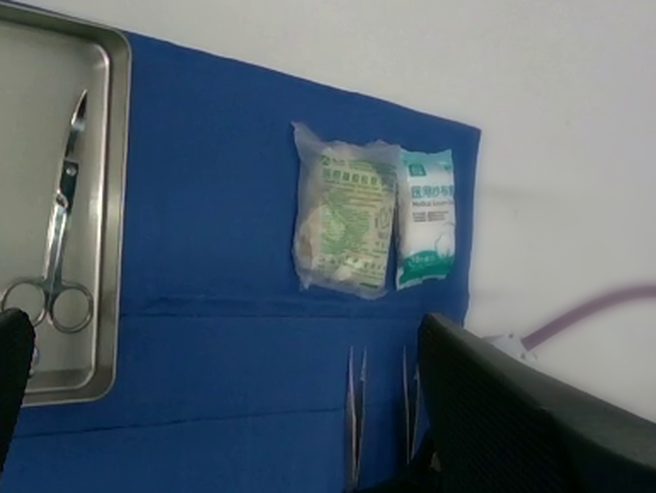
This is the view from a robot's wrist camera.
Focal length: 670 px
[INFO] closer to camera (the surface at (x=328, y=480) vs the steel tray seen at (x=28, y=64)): steel tray seen at (x=28, y=64)
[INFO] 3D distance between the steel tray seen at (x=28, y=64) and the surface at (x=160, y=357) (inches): 7.3
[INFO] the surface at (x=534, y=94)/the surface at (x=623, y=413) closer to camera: surface at (x=623, y=413)
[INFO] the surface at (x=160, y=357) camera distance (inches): 15.7
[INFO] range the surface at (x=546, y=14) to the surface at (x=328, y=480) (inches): 18.3
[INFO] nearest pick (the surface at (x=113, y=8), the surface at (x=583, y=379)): surface at (x=113, y=8)
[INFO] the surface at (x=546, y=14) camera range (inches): 25.5
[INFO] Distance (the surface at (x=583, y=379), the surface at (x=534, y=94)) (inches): 11.5
